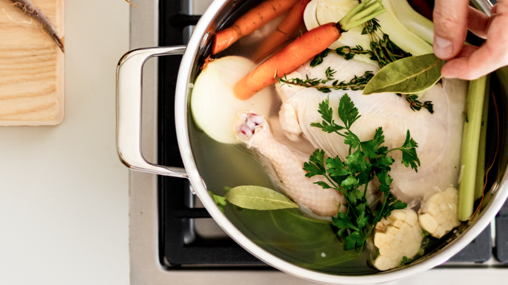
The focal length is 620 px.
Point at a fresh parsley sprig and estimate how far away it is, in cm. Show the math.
Location: (357, 173)
Edges: (346, 95), (364, 246)
Apparent span = sqrt((364 - 346)**2 + (246 - 95)**2) = 152 px
Actual span ~ 11.8 cm
Depth = focal length * actual span / apparent span = 620 * 11.8 / 152 = 48.1 cm
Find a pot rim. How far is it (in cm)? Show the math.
Location: (225, 220)
Edges: (205, 13), (475, 237)
Apparent span = sqrt((475 - 205)**2 + (237 - 13)**2) = 351 px
Actual span ~ 24.4 cm
Depth = focal length * actual span / apparent span = 620 * 24.4 / 351 = 43.1 cm
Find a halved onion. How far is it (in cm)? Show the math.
Location: (223, 98)
Edges: (215, 139), (234, 55)
Apparent span = sqrt((234 - 215)**2 + (139 - 55)**2) = 86 px
Actual span ~ 7.0 cm
Depth = focal length * actual span / apparent span = 620 * 7.0 / 86 = 50.5 cm
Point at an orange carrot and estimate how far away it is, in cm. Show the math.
Location: (305, 48)
Edges: (233, 93), (380, 0)
Apparent span = sqrt((380 - 233)**2 + (93 - 0)**2) = 174 px
Actual span ~ 14.0 cm
Depth = focal length * actual span / apparent span = 620 * 14.0 / 174 = 49.9 cm
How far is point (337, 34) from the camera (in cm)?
49.5
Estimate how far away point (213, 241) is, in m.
0.54
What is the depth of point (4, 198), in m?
0.56
